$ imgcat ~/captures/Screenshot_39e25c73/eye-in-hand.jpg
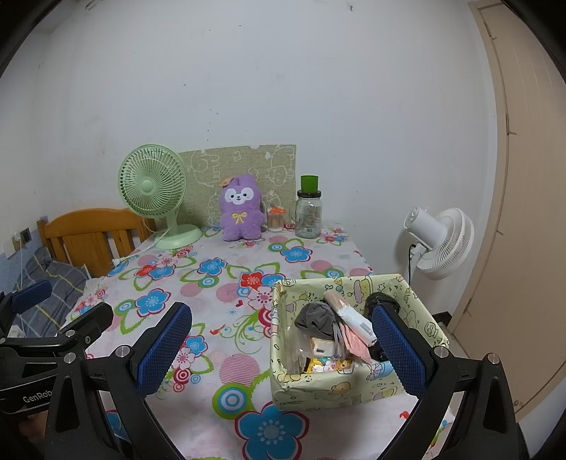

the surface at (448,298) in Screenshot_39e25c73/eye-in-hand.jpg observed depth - 40.4 inches
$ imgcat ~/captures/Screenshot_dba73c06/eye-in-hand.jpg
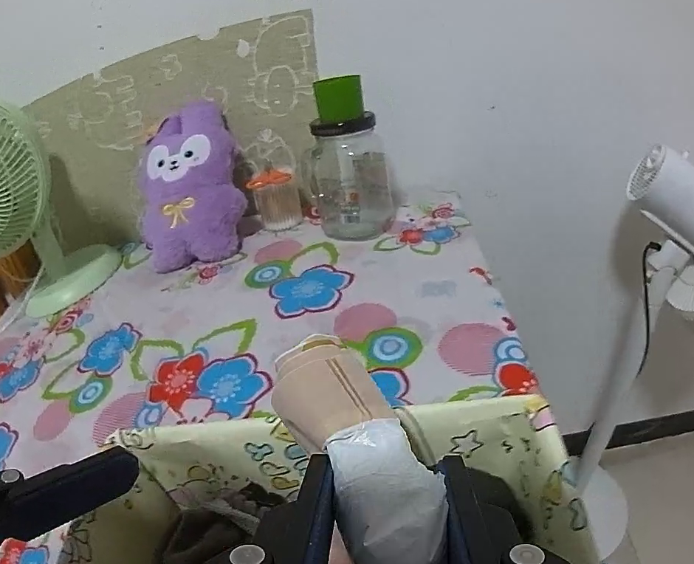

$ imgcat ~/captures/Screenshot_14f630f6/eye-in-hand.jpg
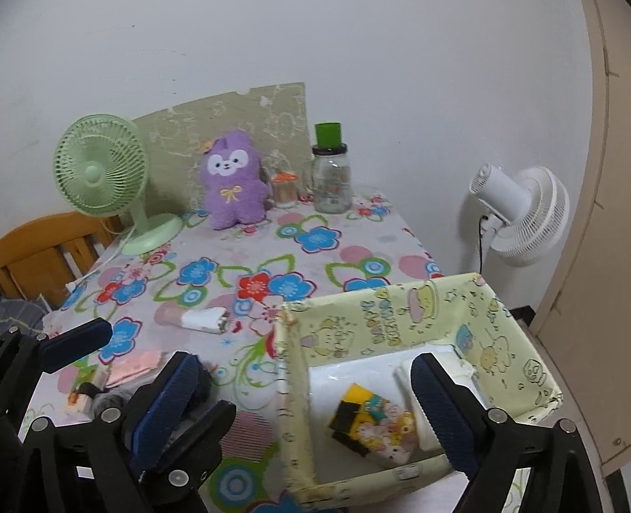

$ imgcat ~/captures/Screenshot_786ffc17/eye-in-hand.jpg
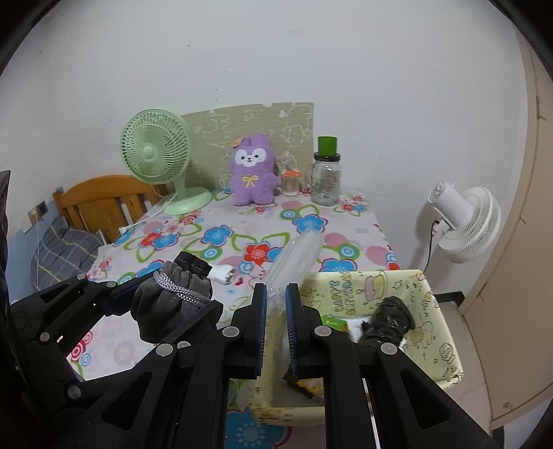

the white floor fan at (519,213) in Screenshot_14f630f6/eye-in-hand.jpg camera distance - 22.7 inches
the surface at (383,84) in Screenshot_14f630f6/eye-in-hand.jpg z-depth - 22.9 inches
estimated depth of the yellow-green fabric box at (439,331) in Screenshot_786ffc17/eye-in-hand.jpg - 6.2 inches
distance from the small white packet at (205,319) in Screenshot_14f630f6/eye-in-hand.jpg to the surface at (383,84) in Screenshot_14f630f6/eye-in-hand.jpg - 25.0 inches
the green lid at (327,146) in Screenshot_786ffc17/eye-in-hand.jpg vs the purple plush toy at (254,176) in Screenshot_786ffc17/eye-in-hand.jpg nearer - the green lid
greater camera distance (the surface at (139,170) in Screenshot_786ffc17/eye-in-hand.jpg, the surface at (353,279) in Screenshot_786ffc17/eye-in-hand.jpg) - the surface at (139,170) in Screenshot_786ffc17/eye-in-hand.jpg
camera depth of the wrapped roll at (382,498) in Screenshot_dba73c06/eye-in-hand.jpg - 3.9 inches
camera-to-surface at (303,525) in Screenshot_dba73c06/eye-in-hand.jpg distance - 3.3 inches
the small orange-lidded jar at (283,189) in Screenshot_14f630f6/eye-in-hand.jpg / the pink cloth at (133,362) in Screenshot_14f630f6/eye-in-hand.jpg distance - 18.4 inches
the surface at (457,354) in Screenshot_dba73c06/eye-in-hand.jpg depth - 13.4 inches
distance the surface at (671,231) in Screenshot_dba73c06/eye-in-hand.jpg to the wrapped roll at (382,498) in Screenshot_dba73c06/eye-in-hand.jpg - 23.0 inches
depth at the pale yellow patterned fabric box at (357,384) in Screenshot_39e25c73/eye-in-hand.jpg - 6.5 inches
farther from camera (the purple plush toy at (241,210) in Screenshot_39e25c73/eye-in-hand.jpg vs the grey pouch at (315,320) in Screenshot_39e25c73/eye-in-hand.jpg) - the purple plush toy
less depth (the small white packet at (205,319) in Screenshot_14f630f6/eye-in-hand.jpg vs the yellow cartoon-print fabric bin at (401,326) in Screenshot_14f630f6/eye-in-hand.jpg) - the yellow cartoon-print fabric bin
